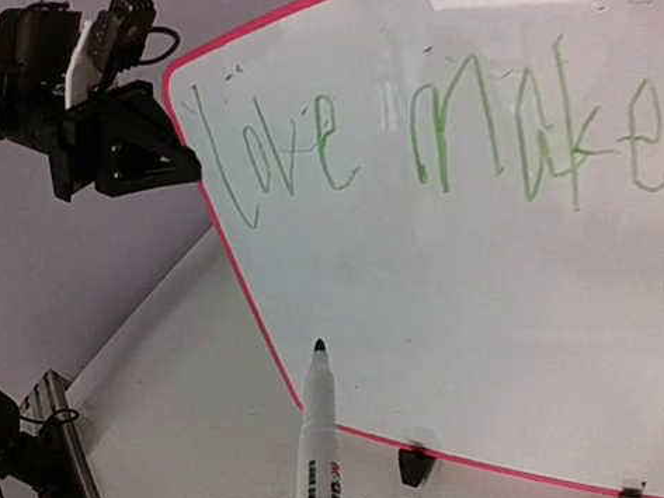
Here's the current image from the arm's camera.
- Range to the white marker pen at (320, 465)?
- 3.9 in.
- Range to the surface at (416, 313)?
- 10.5 in.
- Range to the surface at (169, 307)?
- 26.3 in.
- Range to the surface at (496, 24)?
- 6.8 in.
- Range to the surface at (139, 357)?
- 24.5 in.
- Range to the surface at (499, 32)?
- 6.8 in.
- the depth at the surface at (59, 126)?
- 11.2 in.
